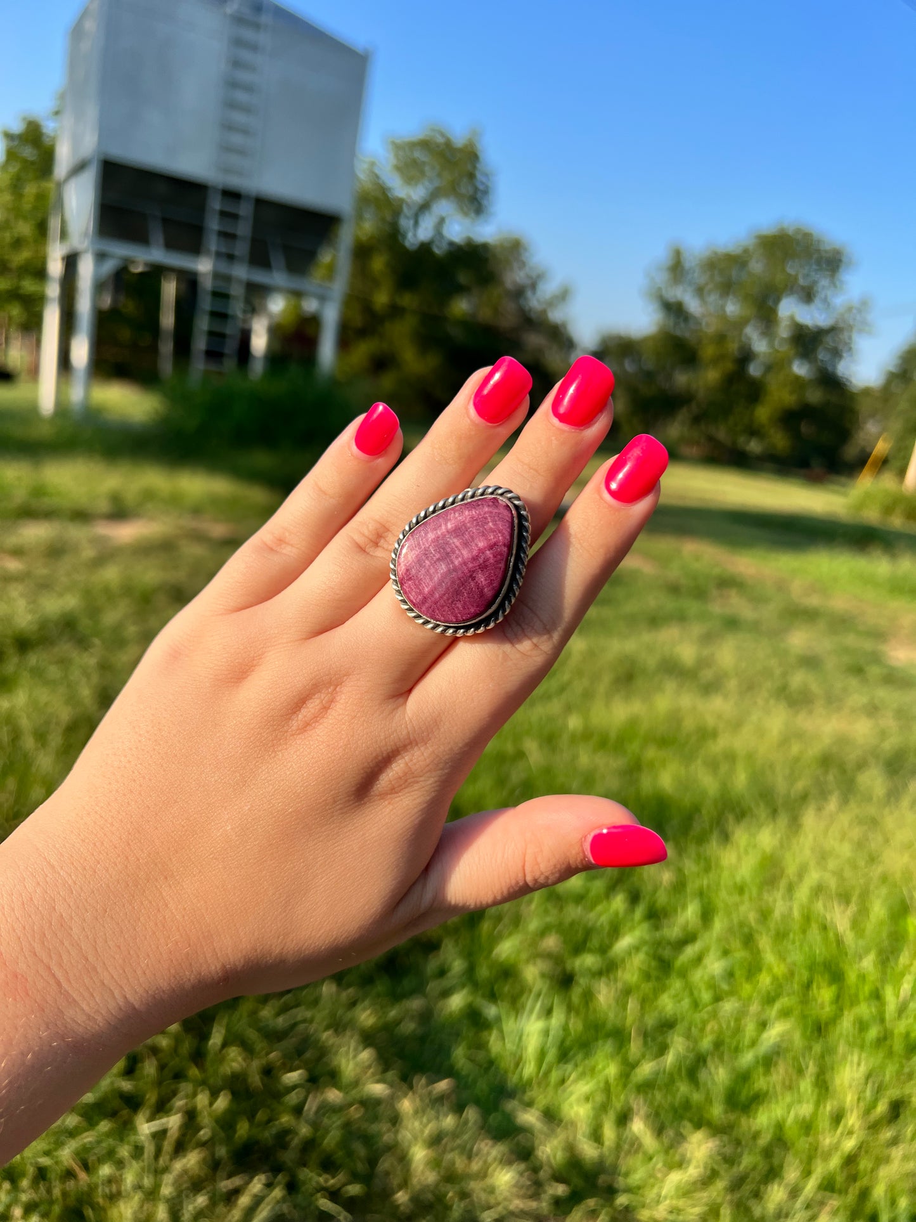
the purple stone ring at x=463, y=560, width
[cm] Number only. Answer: 2.6
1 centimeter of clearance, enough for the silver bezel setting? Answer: no
